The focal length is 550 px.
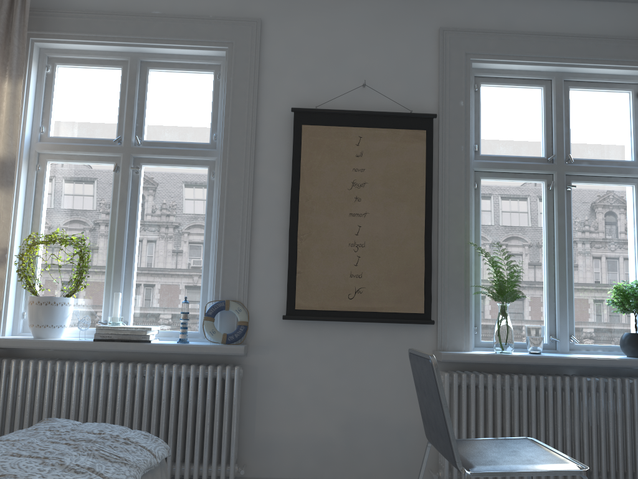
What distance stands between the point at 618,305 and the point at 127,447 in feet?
8.44

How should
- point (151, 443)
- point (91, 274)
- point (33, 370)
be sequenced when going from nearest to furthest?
point (151, 443), point (33, 370), point (91, 274)

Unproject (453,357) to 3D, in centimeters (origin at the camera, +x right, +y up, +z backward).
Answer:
(66, -53, -271)

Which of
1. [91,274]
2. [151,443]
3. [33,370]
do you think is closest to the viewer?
[151,443]

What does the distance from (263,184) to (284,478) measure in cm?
152

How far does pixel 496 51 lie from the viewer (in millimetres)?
3084

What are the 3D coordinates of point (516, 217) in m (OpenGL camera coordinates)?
(1.12, 0.18, -3.12)

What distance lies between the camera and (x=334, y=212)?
9.60 ft

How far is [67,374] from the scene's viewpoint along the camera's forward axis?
2685mm

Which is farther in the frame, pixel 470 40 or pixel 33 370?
pixel 470 40

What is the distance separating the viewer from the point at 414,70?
3076 millimetres

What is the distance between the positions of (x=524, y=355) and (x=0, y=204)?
2.67 meters

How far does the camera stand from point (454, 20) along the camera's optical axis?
3.12m

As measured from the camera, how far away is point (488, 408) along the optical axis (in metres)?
2.74

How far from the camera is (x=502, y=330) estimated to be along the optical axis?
9.21 ft

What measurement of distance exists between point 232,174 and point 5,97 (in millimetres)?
1177

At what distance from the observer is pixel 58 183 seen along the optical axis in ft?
10.1

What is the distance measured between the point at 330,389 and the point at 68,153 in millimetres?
1919

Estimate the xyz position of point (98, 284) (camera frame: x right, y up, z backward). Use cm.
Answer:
(-120, -19, -301)

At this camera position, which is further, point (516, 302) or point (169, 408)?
point (516, 302)

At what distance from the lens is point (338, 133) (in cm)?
297

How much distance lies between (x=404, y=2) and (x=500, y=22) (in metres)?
0.56
